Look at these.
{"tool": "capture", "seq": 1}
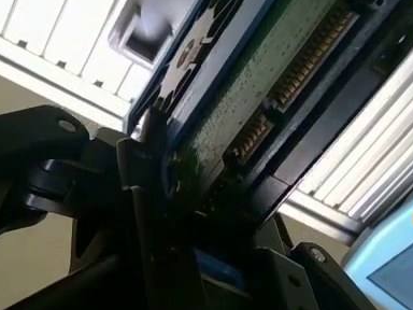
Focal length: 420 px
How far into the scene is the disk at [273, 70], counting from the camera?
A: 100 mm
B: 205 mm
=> A: 100 mm
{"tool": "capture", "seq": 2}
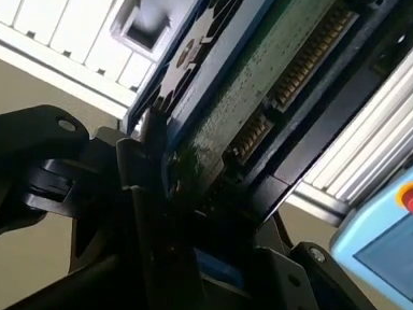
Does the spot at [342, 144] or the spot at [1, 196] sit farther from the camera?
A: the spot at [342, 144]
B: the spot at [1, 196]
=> A: the spot at [342, 144]
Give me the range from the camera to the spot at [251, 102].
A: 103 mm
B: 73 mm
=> A: 103 mm
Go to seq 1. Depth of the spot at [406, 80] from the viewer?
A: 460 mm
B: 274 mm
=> A: 460 mm
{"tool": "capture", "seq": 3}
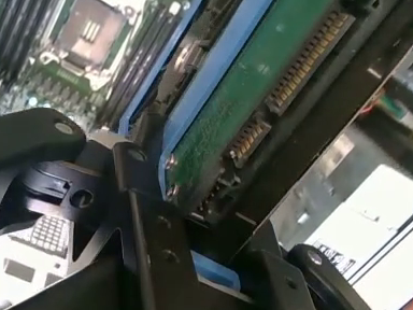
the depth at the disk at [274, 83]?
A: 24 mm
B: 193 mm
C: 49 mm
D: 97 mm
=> D: 97 mm
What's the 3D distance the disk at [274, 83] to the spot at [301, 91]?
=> 7 mm.
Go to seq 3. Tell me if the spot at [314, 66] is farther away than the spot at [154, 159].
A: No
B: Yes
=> A: No
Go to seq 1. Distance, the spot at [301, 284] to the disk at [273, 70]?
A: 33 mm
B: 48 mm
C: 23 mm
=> B: 48 mm
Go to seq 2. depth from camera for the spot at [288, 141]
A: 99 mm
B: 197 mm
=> A: 99 mm
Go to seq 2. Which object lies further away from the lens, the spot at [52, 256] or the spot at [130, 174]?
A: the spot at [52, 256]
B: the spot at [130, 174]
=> A: the spot at [52, 256]
